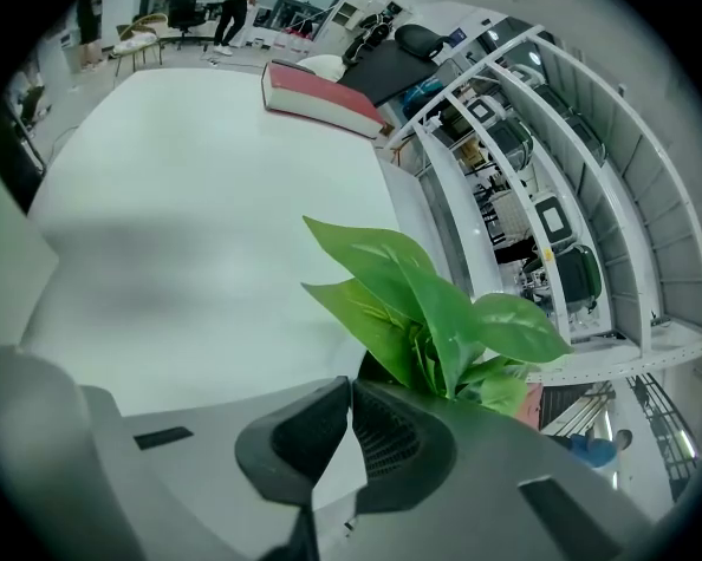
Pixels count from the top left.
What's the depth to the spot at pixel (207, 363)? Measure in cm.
13.5
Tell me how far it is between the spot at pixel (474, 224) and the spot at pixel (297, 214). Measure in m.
1.386
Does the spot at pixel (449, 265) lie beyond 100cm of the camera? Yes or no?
yes
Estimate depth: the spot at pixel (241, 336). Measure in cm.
16.0
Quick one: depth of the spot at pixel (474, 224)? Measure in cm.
114.8
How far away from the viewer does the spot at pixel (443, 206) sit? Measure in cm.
171.0
